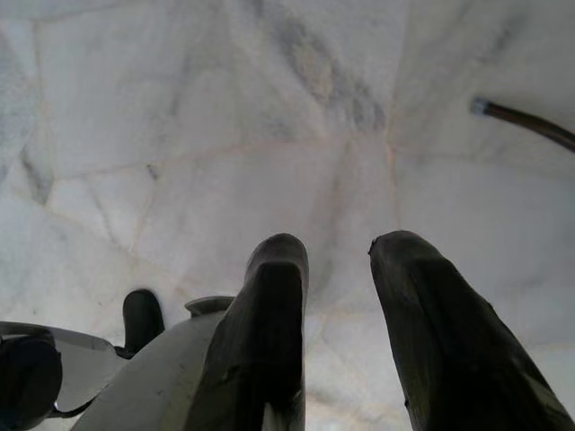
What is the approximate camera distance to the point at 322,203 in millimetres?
638

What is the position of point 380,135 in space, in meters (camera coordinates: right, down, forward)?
(0.163, -0.137, 0.630)

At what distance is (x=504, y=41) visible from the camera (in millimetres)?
617

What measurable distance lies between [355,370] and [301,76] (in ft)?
1.747

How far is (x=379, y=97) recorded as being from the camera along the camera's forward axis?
631 millimetres

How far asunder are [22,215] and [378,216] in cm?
68.1

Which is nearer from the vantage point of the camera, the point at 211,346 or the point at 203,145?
the point at 211,346

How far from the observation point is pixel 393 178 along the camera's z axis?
0.626 meters

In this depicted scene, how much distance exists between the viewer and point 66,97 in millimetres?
688

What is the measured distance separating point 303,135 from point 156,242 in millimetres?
335

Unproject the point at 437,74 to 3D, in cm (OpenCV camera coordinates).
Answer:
(26.1, -24.3, 62.3)

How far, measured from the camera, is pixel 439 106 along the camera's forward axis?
622 mm

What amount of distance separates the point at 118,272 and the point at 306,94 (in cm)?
48.2

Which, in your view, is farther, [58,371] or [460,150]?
[460,150]

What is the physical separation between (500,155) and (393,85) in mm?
221

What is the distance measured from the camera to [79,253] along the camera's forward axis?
26.88 inches

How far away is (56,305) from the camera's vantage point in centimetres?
68.7

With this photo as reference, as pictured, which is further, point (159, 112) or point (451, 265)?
point (159, 112)

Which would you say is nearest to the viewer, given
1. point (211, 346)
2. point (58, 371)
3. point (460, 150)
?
point (211, 346)

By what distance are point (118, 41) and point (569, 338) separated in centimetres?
96.5

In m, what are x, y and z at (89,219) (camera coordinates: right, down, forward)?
(-0.379, 0.013, 0.681)

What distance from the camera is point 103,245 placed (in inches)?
26.69

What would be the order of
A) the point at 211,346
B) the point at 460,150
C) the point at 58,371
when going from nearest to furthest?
the point at 211,346
the point at 58,371
the point at 460,150
